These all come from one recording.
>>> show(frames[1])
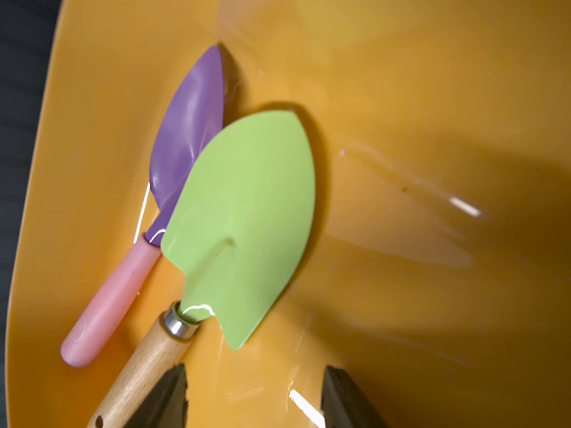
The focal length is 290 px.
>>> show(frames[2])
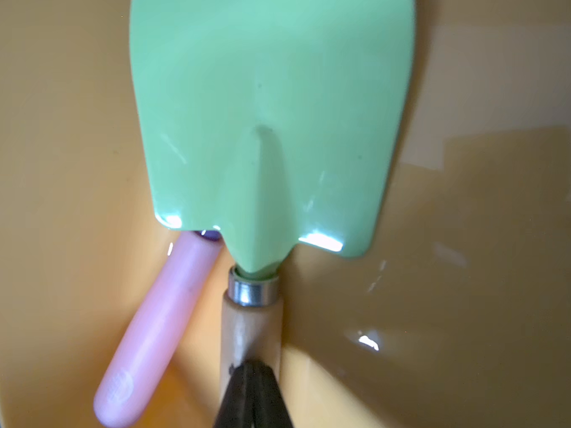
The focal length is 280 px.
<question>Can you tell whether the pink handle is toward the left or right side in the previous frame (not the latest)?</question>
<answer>Left</answer>
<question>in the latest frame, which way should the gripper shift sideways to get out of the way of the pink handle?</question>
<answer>Right</answer>
